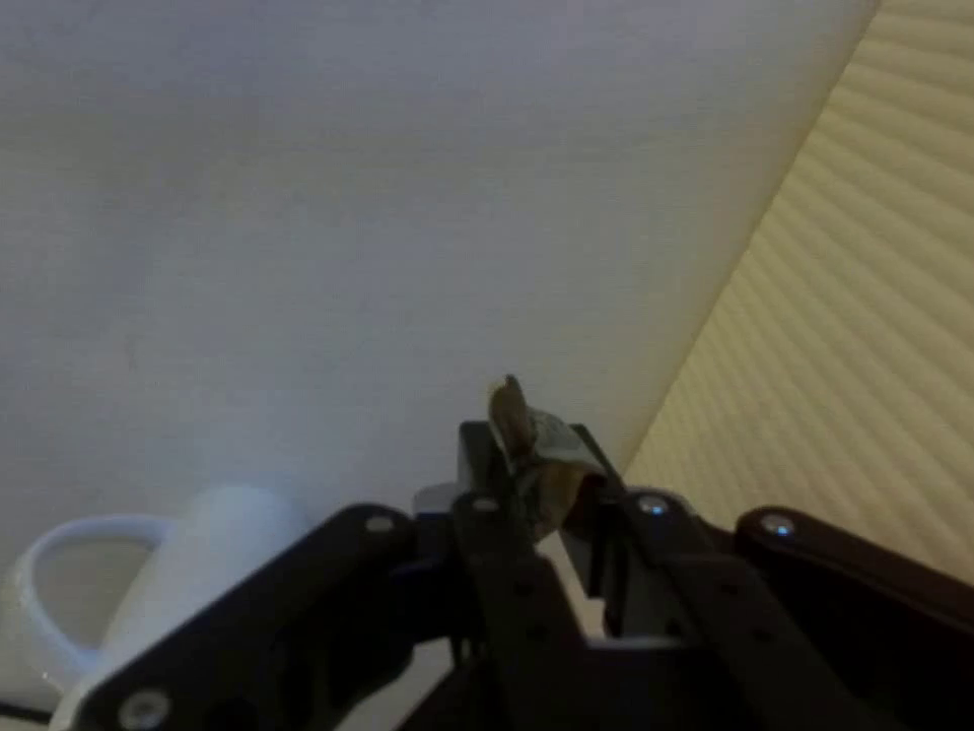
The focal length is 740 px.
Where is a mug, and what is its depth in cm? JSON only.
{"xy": [241, 524], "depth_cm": 27.2}
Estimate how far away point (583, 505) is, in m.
0.142
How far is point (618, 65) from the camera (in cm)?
21.0
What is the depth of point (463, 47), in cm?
20.9
